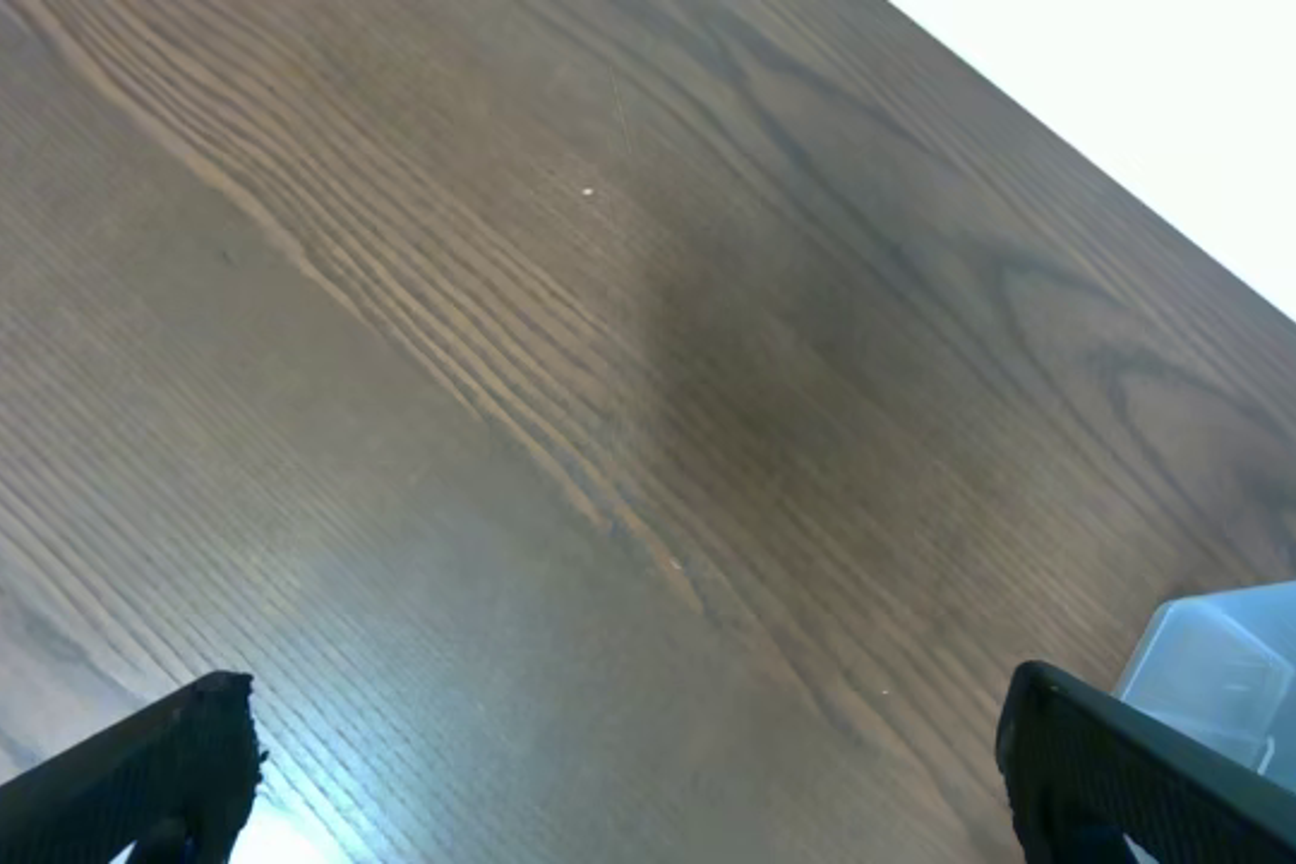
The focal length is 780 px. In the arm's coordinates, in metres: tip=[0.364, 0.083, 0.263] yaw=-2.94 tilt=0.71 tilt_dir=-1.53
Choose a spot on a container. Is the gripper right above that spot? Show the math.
Container: at (1249, 673)
Spot straight below the gripper: (526, 647)
Offset right in the picture ≈ 0.365 m
Offset up in the picture ≈ -0.011 m
Picture right, in the arm's axes = (cos(yaw), sin(yaw)) = (cos(-2.94), sin(-2.94)) = (-0.980, -0.200)
Picture up, in the arm's axes = (-sin(yaw), cos(yaw)) = (0.200, -0.980)
Move = offset right * picture right + offset up * picture up = 0.365 * (-0.980, -0.200) + (-0.011) * (0.200, -0.980) = (-0.360, -0.062) m
Goal = tip + move = (0.364, 0.083) + (-0.360, -0.062) = (0.004, 0.021) m
Distance to move = sqrt((-0.360)^2 + (-0.062)^2) = 0.365 m
Lined up (within 0.02 m)? 0.365 >= 0.02, so no
